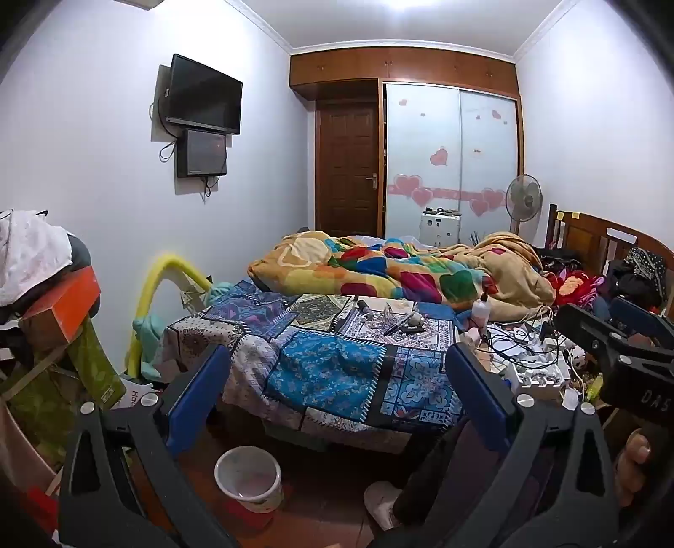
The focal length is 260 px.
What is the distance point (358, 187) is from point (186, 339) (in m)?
2.887

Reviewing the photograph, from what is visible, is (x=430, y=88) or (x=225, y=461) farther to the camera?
(x=430, y=88)

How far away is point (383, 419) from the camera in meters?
0.520

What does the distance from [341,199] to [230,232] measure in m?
1.792

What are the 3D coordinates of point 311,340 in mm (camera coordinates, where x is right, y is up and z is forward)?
(-68, -180, 662)

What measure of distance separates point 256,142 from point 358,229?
1.738m

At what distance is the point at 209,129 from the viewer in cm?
128.7

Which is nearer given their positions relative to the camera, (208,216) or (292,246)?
(292,246)

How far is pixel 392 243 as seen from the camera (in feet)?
4.858

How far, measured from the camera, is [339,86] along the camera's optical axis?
2378 mm

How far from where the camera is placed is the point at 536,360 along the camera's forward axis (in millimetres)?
597

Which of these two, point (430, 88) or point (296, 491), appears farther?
point (430, 88)

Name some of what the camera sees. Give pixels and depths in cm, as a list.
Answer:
- white waste bin (249, 476): 59.7 cm
- colourful quilt (400, 274): 98.7 cm
- patchwork spread (337, 366): 60.8 cm

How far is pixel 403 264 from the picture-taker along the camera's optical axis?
3.343 ft

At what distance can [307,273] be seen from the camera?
103.1 centimetres

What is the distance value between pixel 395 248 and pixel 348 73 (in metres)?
2.101

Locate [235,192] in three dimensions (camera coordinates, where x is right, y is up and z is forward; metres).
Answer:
(-0.778, 0.604, 1.810)

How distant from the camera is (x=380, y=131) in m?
2.307
